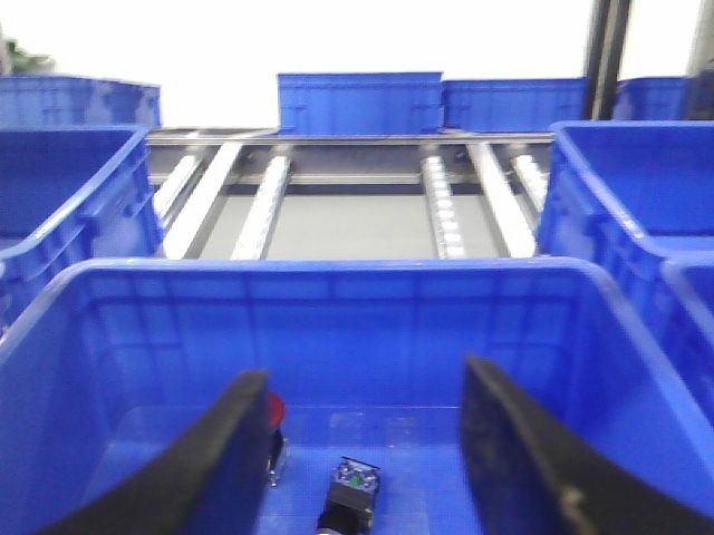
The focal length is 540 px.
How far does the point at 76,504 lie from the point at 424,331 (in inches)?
11.89

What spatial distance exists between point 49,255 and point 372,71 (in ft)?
3.049

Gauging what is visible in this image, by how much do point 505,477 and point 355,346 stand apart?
38.0cm

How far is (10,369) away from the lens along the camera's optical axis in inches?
13.81

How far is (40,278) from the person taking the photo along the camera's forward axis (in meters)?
0.477

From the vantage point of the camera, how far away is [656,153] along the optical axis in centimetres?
69.1

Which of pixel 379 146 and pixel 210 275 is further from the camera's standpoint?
pixel 379 146

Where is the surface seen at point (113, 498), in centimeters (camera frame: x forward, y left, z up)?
(7.0, 3.2, -3.1)

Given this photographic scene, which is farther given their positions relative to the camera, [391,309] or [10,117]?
[10,117]

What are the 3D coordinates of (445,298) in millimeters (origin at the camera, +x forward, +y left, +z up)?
(436, -68, -34)

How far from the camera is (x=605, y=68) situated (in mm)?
1555

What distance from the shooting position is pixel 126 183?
2.053 feet

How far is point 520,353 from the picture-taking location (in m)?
0.468

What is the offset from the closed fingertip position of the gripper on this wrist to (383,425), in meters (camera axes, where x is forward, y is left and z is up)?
(0.370, -0.019, -0.119)

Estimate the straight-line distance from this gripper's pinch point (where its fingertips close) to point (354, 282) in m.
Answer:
0.312

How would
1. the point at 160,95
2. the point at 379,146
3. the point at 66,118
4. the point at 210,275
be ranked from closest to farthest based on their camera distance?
the point at 210,275
the point at 379,146
the point at 66,118
the point at 160,95

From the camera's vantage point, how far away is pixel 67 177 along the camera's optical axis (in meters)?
0.717

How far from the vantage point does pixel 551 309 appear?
44.2 cm

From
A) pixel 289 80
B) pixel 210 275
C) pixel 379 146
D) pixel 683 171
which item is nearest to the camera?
pixel 210 275

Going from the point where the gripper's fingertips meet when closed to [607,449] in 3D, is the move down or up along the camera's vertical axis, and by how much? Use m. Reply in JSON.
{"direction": "down", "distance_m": 0.103}

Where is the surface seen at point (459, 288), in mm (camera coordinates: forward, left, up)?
(432, -77, -25)

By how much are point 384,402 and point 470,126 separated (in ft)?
3.975

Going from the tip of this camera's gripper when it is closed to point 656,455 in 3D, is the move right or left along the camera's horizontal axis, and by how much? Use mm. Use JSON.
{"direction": "right", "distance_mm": 173}

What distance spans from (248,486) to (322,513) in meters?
0.347

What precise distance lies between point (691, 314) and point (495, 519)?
35.0 cm

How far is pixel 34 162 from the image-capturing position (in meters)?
0.707

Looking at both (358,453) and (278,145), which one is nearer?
(358,453)
